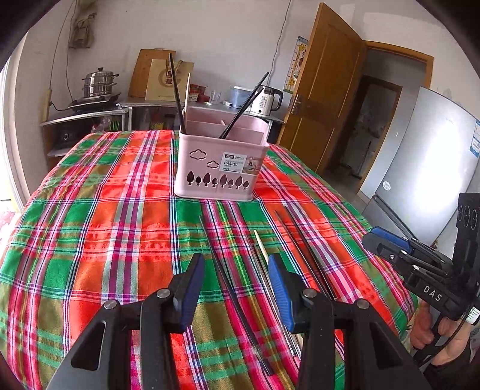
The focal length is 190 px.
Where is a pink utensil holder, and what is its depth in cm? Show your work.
Position in the image: (214, 168)
Opposite edges: (178, 151), (263, 159)
Span in the image = sqrt((263 - 178)^2 + (159 - 151)^2) = 85 px
Physical span: about 13.6 cm
Depth = focal length * physical span / span in the image = 190 * 13.6 / 85 = 30.4 cm
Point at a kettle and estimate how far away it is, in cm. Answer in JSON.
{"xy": [262, 104], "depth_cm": 115.3}
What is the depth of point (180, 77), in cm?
100.2
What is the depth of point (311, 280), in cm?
23.0
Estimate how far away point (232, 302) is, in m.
0.184
